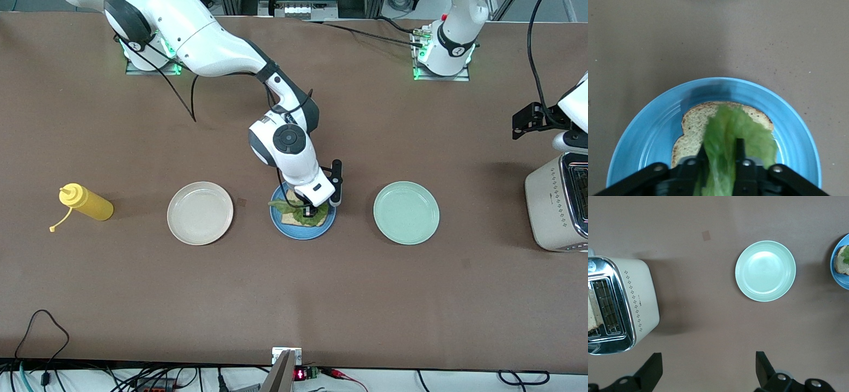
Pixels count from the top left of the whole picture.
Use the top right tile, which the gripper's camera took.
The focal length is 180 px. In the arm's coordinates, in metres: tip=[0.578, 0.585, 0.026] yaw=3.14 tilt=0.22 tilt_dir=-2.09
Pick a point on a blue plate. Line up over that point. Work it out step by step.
Blue plate: at (647, 130)
Going straight down, the gripper lands at: (724, 150)
Gap right in the picture ≈ -0.072 m
Gap up in the picture ≈ 0.018 m
Picture right, in the arm's axes = (cos(yaw), sin(yaw)) = (cos(3.14), sin(3.14)) = (-1.000, 0.002)
Picture up, in the arm's axes = (-sin(yaw), cos(yaw)) = (-0.002, -1.000)
Move = gap right × picture right + gap up × picture up = -0.072 × (-1.000, 0.002) + 0.018 × (-0.002, -1.000) = (0.072, -0.018) m
Goal = tip + move = (0.578, 0.585) + (0.072, -0.018) = (0.650, 0.567) m
Distance to move = √(0.072² + (-0.018)²) = 0.074 m
Lined up before the move (within 0.02 m)? 0.074 ≥ 0.02, so no
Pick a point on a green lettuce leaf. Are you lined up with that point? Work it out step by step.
Green lettuce leaf: at (736, 130)
Going straight down, the gripper lands at: (724, 150)
Gap right in the picture ≈ 0.009 m
Gap up in the picture ≈ 0.019 m
Picture right, in the arm's axes = (cos(yaw), sin(yaw)) = (cos(3.14), sin(3.14)) = (-1.000, 0.002)
Picture up, in the arm's axes = (-sin(yaw), cos(yaw)) = (-0.002, -1.000)
Move = gap right × picture right + gap up × picture up = 0.009 × (-1.000, 0.002) + 0.019 × (-0.002, -1.000) = (-0.009, -0.019) m
Goal = tip + move = (0.578, 0.585) + (-0.009, -0.019) = (0.569, 0.566) m
Distance to move = √((-0.009)² + (-0.019)²) = 0.021 m
Lined up (within 0.02 m)? 0.021 ≥ 0.02, so no
